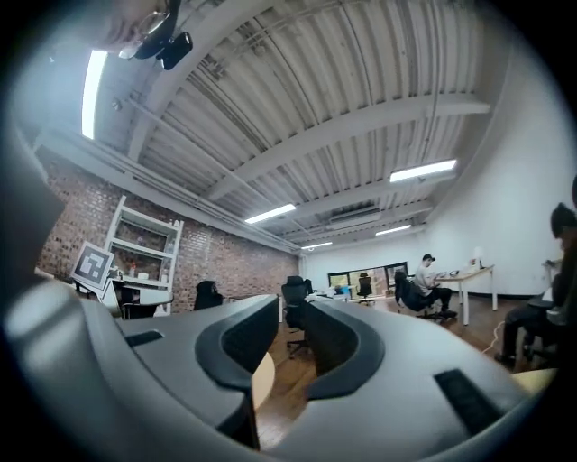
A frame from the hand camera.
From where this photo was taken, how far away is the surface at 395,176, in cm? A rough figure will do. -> 157
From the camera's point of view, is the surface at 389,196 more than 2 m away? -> yes
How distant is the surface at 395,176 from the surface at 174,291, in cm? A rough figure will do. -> 419
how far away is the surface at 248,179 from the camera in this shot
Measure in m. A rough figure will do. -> 2.11
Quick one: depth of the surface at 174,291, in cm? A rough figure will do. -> 206
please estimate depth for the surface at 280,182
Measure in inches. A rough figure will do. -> 100
